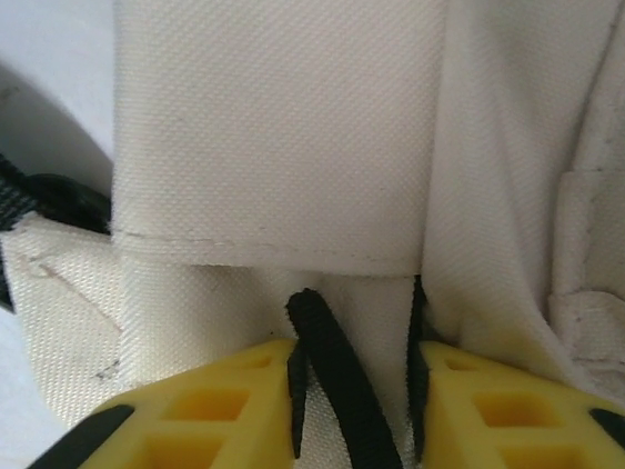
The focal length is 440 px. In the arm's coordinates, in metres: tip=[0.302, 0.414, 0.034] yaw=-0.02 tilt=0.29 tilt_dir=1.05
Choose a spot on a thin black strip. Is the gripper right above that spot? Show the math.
Thin black strip: at (333, 383)
Going straight down, the gripper lands at: (359, 360)
Error right in the picture: about -0.007 m
Error up in the picture: about 0.008 m, after correcting for the viewing angle (in raw pixels, the point is below the landing spot)
Picture right, in the arm's axes = (cos(yaw), sin(yaw)) = (cos(-0.02), sin(-0.02)) = (1.000, -0.020)
Picture up, in the arm's axes = (-sin(yaw), cos(yaw)) = (0.020, 1.000)
Move = error right * picture right + error up * picture up = -0.007 * (1.000, -0.020) + 0.008 * (0.020, 1.000) = (-0.007, 0.008) m
Target = tip + move = (0.302, 0.414) + (-0.007, 0.008) = (0.295, 0.422) m
Distance to move = sqrt((-0.007)^2 + 0.008^2) = 0.011 m
Lined up (within 0.02 m)? 0.011 < 0.02, so yes
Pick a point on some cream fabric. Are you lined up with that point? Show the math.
Cream fabric: at (279, 106)
Going straight down, the gripper lands at: (359, 360)
Error right in the picture: about -0.015 m
Error up in the picture: about 0.054 m
Picture right, in the arm's axes = (cos(yaw), sin(yaw)) = (cos(-0.02), sin(-0.02)) = (1.000, -0.020)
Picture up, in the arm's axes = (-sin(yaw), cos(yaw)) = (0.020, 1.000)
Move = error right * picture right + error up * picture up = -0.015 * (1.000, -0.020) + 0.054 * (0.020, 1.000) = (-0.014, 0.054) m
Target = tip + move = (0.302, 0.414) + (-0.014, 0.054) = (0.288, 0.468) m
Distance to move = sqrt((-0.014)^2 + 0.054^2) = 0.056 m
Lined up (within 0.02 m)? 0.056 >= 0.02, so no
